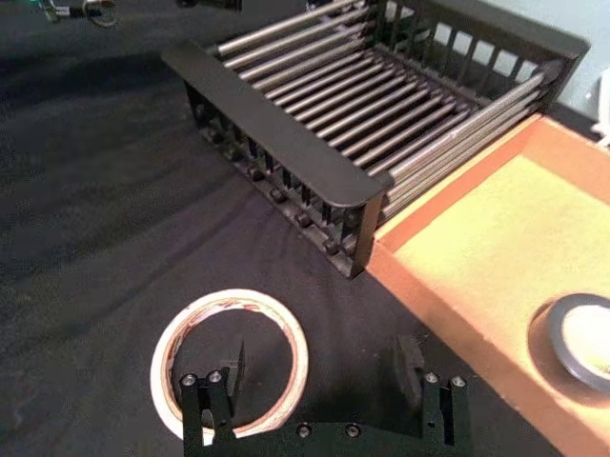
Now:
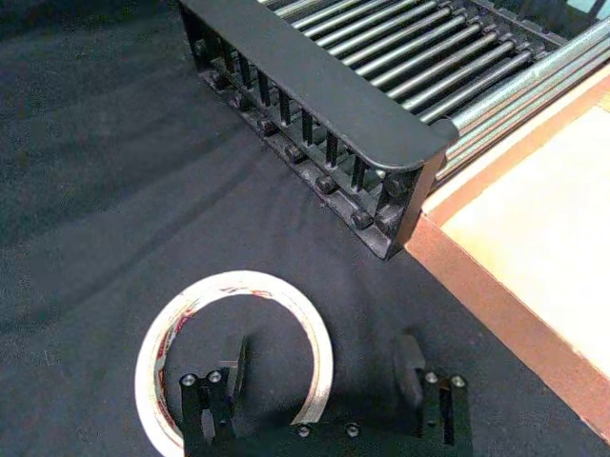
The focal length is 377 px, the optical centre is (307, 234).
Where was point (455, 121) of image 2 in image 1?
[392, 171]
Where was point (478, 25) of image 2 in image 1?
[427, 89]
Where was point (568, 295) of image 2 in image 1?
[495, 303]
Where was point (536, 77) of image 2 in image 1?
[454, 138]
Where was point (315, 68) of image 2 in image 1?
[290, 134]
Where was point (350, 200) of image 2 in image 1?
[322, 232]
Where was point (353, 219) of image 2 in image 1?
[324, 247]
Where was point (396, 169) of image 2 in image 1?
[348, 207]
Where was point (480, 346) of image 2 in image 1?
[425, 344]
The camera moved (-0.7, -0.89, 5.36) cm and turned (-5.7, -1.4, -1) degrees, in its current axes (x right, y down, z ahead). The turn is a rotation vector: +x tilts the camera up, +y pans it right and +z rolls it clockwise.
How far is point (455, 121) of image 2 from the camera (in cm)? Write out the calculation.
In image 1: (392, 171)
Lens distortion: small
Without the rotation = (392, 171) rotated by (5.7, 1.4, 1) degrees = (405, 133)
Shift in x = 405 − 455 = -50 px
Pixels from centre = 405 − 307 = 98 px
Depth = (focal length × move right − pixels from centre × move ahead) / shift = (377 × (-0.7) − 98 × 5.36) / (-50) = (-263.9 − 525.28) / (-50) = -789.18 / (-50) = 15.8 cm
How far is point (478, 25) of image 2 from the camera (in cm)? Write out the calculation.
In image 1: (427, 89)
Lens distortion: small
Without the rotation = (427, 89) rotated by (5.7, 1.4, 1) degrees = (446, 45)
Shift in x = 446 − 478 = -32 px
Pixels from centre = 446 − 307 = 139 px
Depth = (focal length × move right − pixels from centre × move ahead) / shift = (377 × (-0.7) − 139 × 5.36) / (-32) = (-263.9 − 745.04) / (-32) = -1008.94 / (-32) = 31.5 cm
